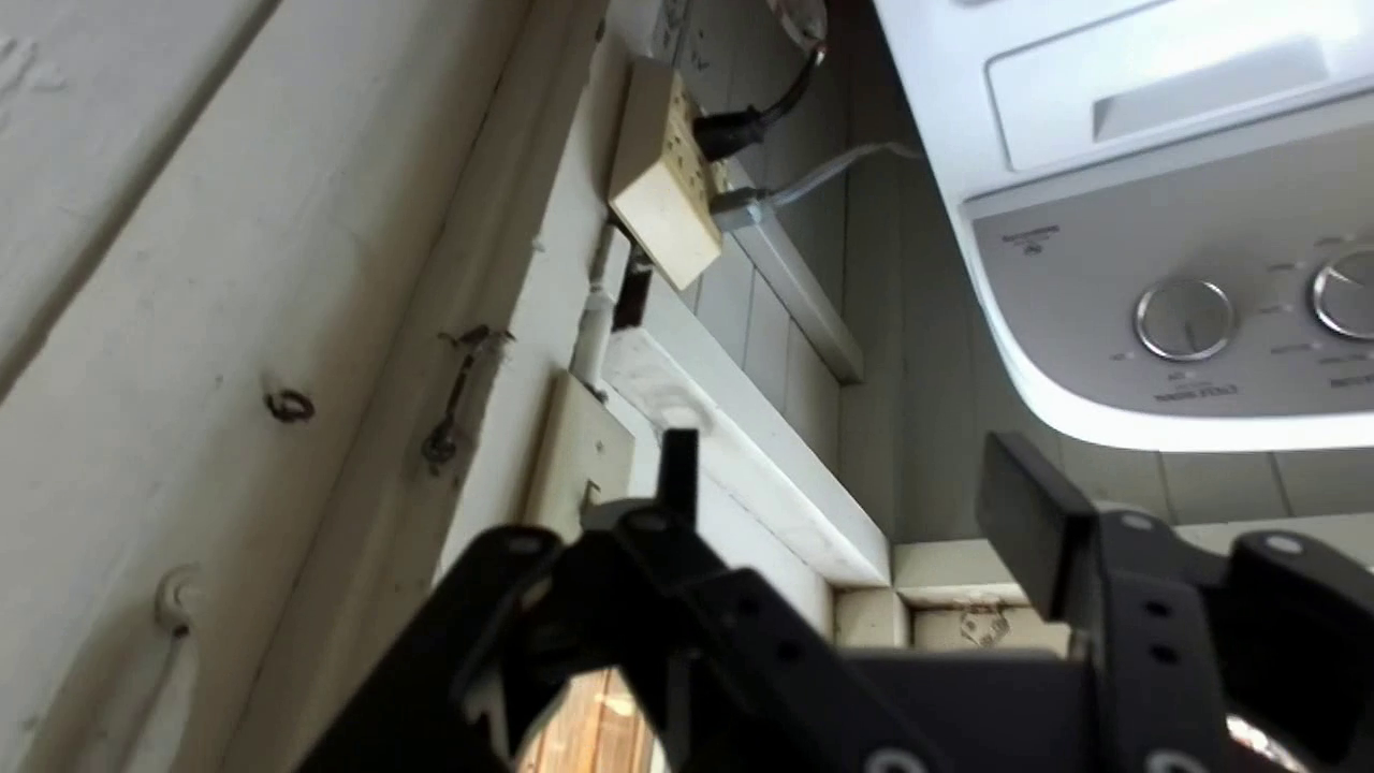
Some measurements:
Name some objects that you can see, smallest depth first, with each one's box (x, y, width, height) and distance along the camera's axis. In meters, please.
rusty metal eye hook: [263, 389, 53, 35]; 0.318 m
beige light switch: [526, 373, 108, 169]; 0.370 m
beige power outlet: [610, 58, 118, 231]; 0.430 m
white washing machine: [876, 0, 498, 451]; 0.490 m

